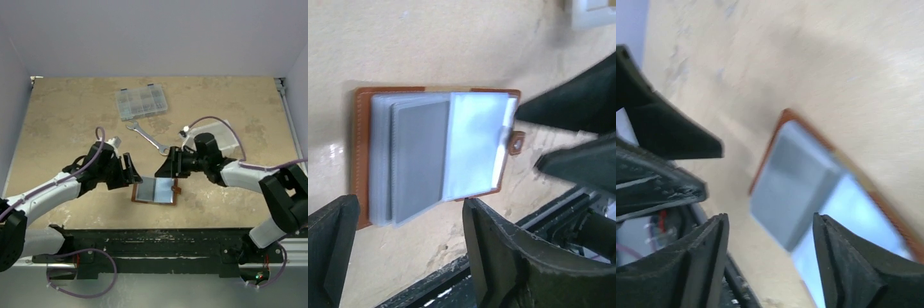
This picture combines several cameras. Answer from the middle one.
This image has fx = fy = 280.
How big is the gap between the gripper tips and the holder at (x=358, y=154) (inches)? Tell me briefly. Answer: From the fingertips, the distance to the holder at (x=358, y=154) comes to 2.2 inches.
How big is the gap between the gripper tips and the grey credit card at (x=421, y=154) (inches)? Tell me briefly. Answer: From the fingertips, the distance to the grey credit card at (x=421, y=154) comes to 2.5 inches.
